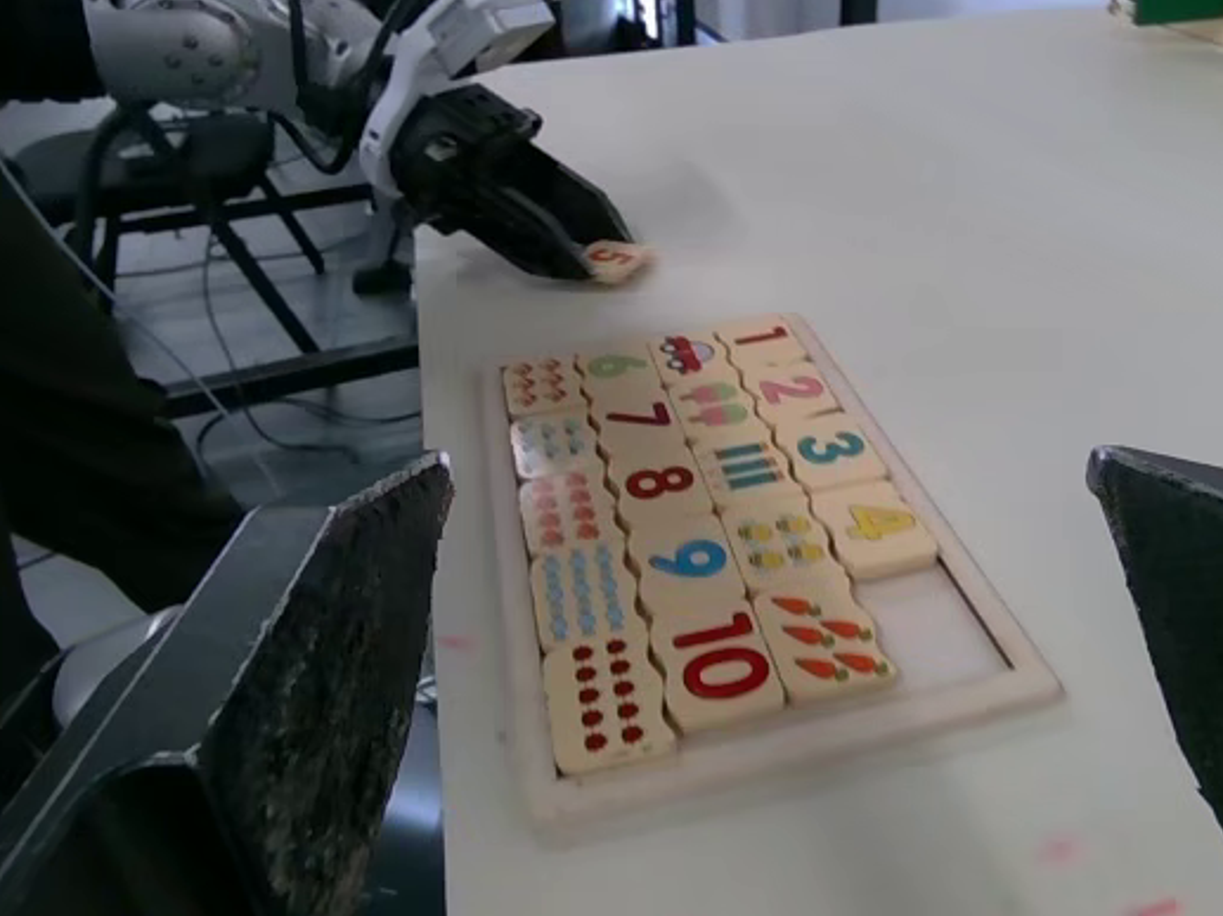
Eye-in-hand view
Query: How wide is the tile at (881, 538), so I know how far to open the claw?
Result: Roughly 2.7 cm
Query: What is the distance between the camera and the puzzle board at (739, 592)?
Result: Roughly 25.0 cm
